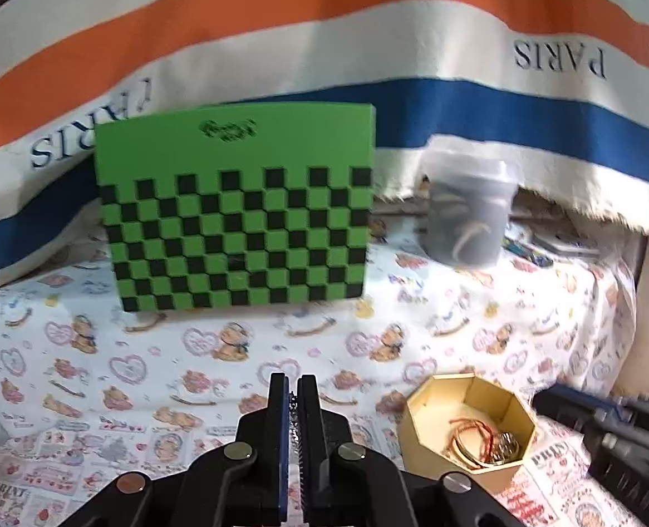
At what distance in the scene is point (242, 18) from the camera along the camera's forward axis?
229 mm

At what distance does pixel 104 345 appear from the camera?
0.234m

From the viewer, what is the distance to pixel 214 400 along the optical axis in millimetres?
272

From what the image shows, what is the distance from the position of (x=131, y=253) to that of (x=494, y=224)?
29.6cm

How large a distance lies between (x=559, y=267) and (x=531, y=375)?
13.4 cm

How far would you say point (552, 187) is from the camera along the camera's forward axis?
1.048 feet

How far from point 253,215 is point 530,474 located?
1.038 feet

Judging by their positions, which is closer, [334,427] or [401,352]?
[334,427]

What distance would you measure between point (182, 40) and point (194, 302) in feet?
0.671

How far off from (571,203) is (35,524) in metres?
0.591

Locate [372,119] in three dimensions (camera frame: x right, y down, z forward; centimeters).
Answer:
(3.1, -8.8, 19.5)

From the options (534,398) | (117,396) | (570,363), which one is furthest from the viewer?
(570,363)

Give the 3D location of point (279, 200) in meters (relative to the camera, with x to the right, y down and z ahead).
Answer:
(-0.026, -0.038, 0.203)

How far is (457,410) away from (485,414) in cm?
3.2

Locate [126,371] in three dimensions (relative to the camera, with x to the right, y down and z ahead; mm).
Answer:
(-168, 90, 246)

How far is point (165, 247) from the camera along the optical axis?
7.81 inches

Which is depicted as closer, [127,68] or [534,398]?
[534,398]

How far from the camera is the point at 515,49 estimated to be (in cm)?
28.9

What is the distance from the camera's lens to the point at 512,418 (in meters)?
0.272

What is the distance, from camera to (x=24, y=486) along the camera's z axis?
0.165 meters

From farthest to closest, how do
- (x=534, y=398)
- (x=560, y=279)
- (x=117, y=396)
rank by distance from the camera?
(x=560, y=279), (x=117, y=396), (x=534, y=398)

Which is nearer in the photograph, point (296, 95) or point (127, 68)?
point (127, 68)

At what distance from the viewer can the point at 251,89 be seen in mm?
292
